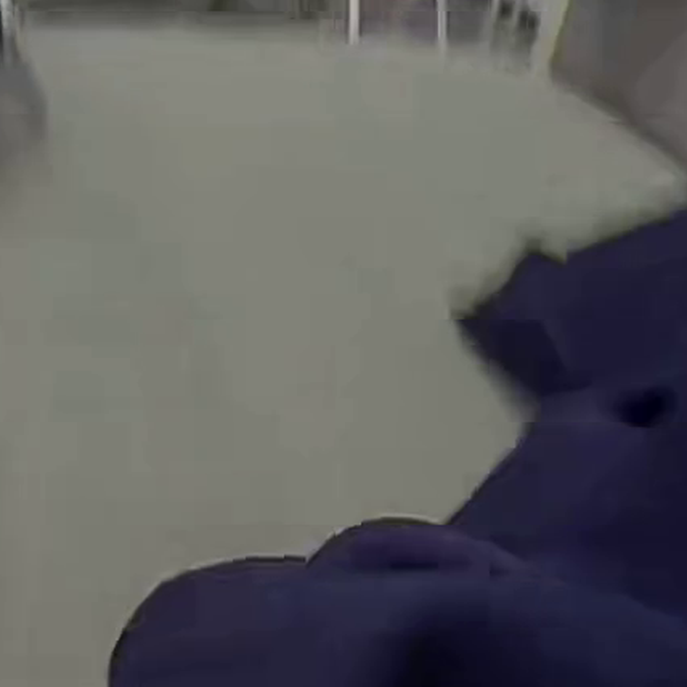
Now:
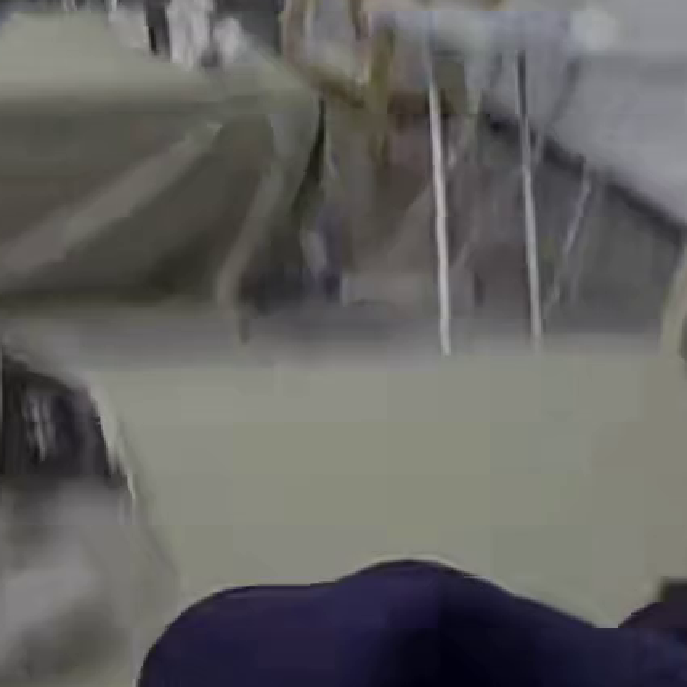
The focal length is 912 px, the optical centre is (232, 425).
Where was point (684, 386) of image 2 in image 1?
[549, 95]
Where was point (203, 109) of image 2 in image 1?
out of view
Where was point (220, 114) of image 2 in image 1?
out of view
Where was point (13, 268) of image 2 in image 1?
out of view
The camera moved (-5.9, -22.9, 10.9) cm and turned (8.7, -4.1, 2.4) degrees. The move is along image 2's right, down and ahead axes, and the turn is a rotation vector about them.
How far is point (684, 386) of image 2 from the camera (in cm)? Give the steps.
Same point in image 1: (549, 95)
Lens distortion: too large to triangulate
Depth ≈ 90.1 cm
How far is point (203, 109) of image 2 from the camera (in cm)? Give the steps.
Same point in image 1: out of view, so can't triangulate
Depth ≈ 177.3 cm
